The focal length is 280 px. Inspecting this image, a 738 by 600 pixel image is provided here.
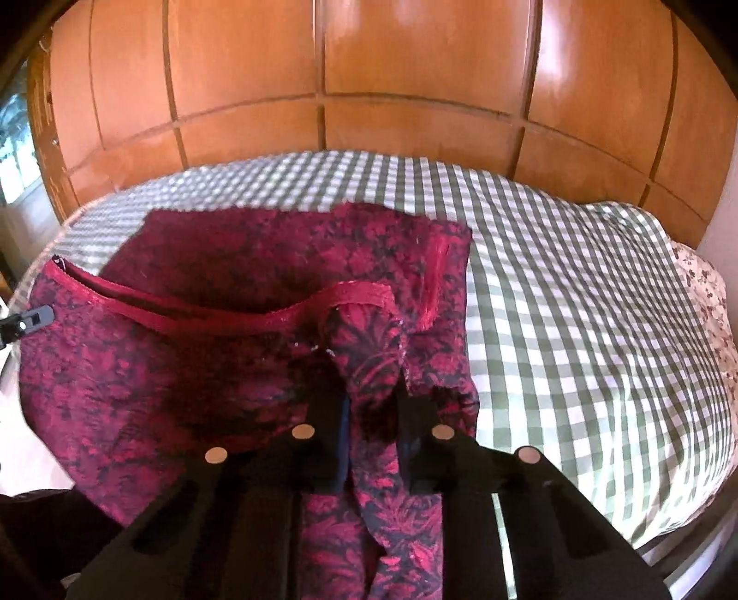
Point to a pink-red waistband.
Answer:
(231, 314)

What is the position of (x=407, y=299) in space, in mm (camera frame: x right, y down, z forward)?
(27, -9, 191)

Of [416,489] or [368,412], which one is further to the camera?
[368,412]

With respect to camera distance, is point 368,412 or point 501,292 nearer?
point 368,412

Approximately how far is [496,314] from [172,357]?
27.2 cm

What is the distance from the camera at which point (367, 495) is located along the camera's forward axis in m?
0.098

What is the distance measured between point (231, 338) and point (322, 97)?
54.1 cm

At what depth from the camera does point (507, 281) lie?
27.8cm

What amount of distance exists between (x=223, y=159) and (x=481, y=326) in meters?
0.687

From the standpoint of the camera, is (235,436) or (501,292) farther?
(501,292)

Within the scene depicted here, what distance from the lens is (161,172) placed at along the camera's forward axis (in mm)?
588

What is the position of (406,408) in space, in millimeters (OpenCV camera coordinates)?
(13, 33, 93)

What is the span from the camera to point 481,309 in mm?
250

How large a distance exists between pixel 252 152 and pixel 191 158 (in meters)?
0.196

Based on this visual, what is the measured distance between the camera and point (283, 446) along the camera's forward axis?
72mm

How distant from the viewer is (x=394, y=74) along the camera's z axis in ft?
1.333

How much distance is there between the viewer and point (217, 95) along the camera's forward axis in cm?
44.6

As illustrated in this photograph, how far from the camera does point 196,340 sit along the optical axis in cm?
16.9
